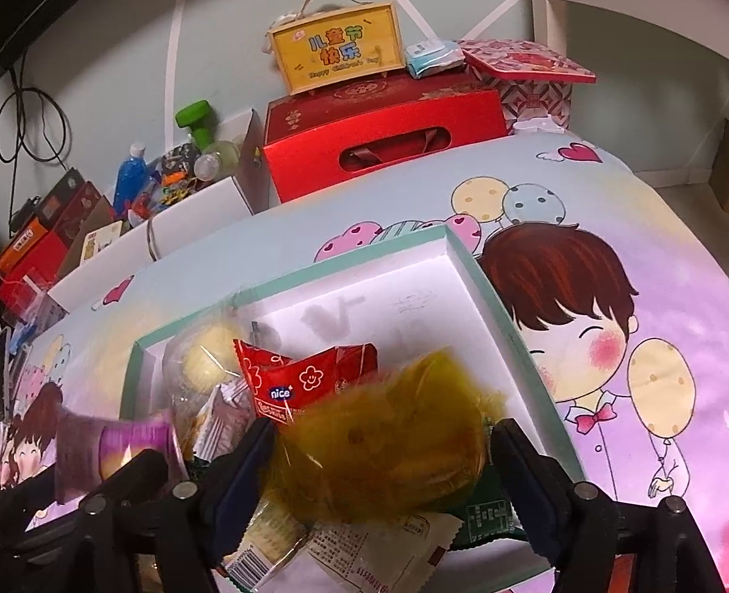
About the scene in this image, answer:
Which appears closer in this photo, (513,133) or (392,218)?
(392,218)

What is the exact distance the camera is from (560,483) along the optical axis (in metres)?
0.066

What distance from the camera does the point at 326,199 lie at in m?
0.367

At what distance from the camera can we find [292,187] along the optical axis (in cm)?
42.8

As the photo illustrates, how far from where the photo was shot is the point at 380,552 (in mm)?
122

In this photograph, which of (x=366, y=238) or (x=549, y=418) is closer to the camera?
(x=549, y=418)

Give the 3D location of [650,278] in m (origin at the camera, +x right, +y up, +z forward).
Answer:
(0.217, 0.020, 0.193)

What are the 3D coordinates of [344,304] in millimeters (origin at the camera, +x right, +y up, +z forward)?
(-15, -6, 260)

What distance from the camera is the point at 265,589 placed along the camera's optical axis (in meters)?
0.140

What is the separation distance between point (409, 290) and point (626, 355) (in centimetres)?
16.3

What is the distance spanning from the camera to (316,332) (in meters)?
0.250

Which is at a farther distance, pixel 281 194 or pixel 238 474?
pixel 281 194

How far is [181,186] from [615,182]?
66.3 cm

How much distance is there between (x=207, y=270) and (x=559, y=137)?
0.439 metres

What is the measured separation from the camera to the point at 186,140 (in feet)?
1.952

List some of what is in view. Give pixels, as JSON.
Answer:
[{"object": "yellow packet", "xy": [382, 449]}, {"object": "cartoon-print worktop", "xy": [681, 271]}]

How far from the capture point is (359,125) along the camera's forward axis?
0.404 m

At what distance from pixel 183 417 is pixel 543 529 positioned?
204 mm
